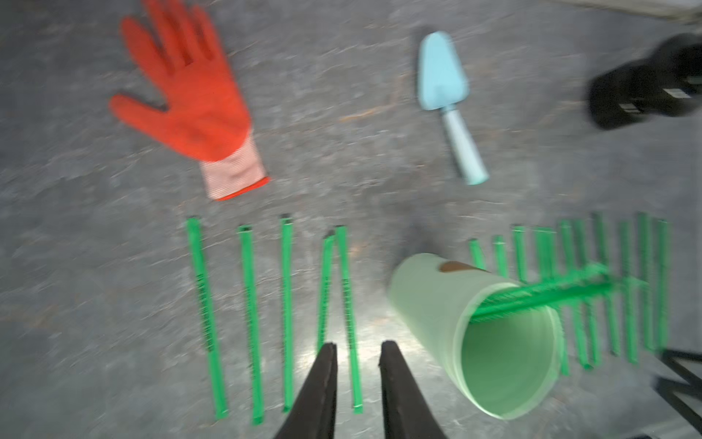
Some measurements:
Between the point at (142, 57) and the point at (455, 285), the one that comes first in depth is the point at (455, 285).
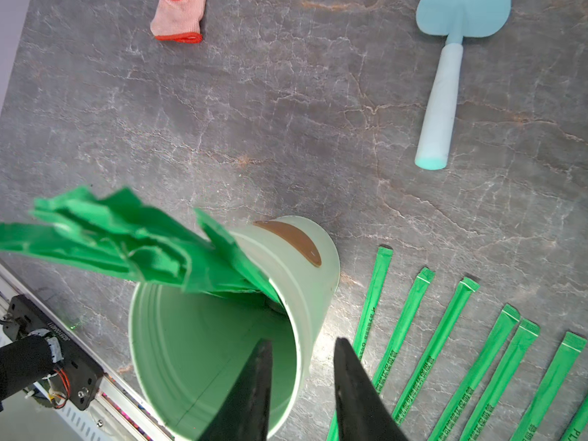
Between the point at (243, 127) and the point at (23, 341), the one that comes first in depth is the point at (243, 127).
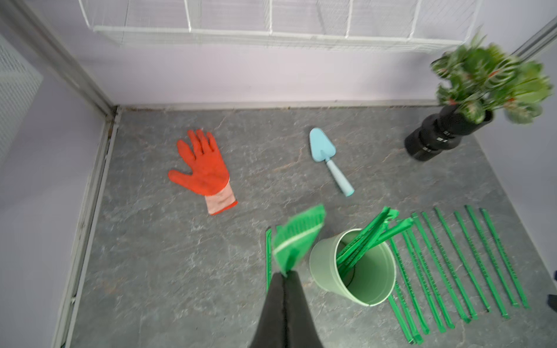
Between the point at (493, 144) and the point at (486, 322), the one that comes first in depth is the point at (486, 322).
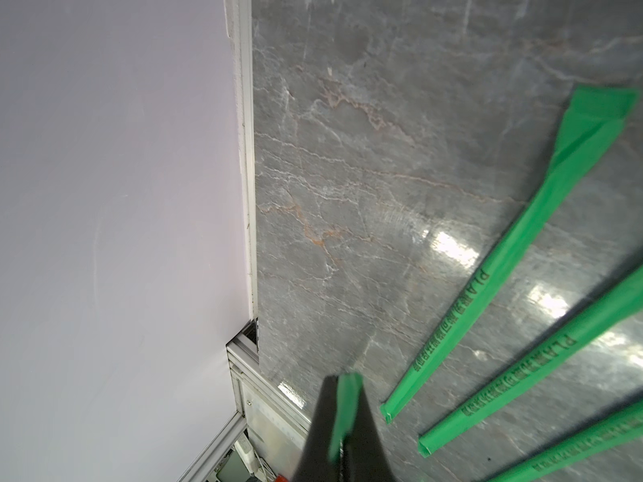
Between the point at (88, 404) and the point at (333, 270), the one that comes first in depth is the point at (333, 270).
